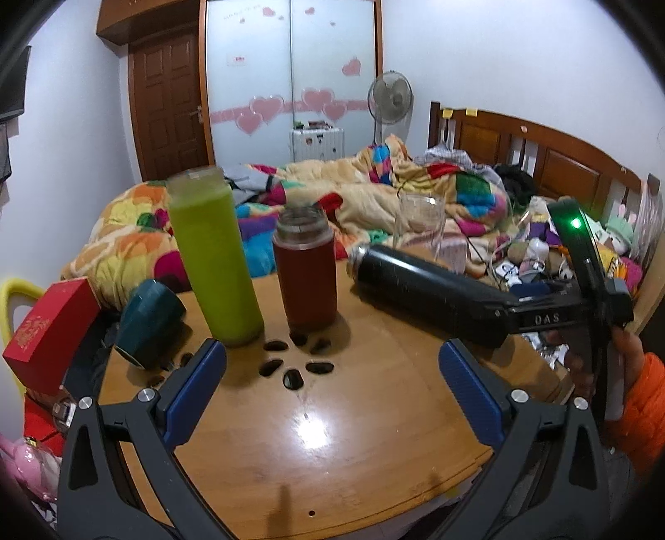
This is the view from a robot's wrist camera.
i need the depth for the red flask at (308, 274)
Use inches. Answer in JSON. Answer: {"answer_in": 9}
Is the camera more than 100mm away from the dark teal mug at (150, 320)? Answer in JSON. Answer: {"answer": true}
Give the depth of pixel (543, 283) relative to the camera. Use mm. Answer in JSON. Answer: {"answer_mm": 217}
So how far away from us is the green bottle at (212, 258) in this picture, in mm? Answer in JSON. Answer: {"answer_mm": 204}
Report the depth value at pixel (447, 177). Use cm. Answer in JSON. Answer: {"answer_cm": 75}
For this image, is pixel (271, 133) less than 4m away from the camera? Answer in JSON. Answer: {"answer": true}
